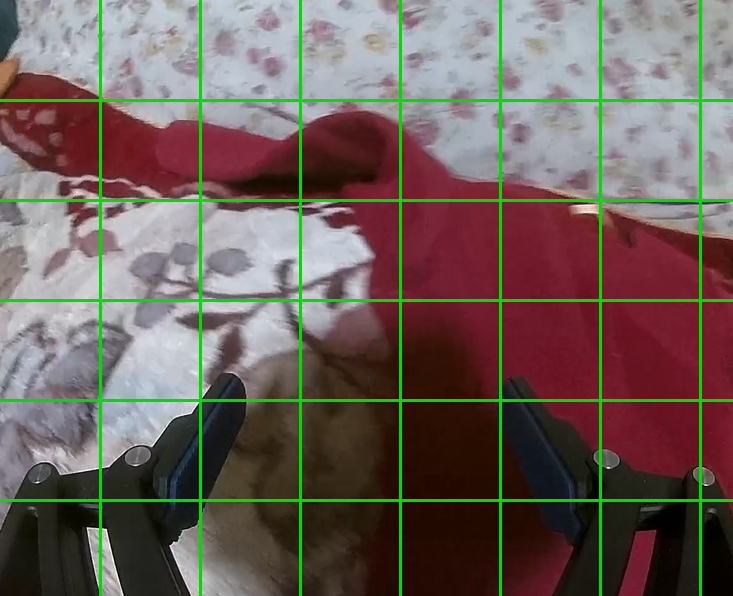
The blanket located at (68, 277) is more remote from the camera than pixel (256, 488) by 7.5 cm.
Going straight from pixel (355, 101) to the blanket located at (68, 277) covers 29.7 cm.
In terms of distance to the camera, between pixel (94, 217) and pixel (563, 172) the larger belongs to pixel (563, 172).
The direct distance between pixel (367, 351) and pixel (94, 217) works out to 26.4 cm.
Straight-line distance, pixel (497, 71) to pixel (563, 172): 12.8 cm.
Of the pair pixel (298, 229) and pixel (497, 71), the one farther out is pixel (497, 71).
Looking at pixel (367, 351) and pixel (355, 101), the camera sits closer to pixel (367, 351).
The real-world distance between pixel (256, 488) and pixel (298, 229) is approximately 16.8 cm.
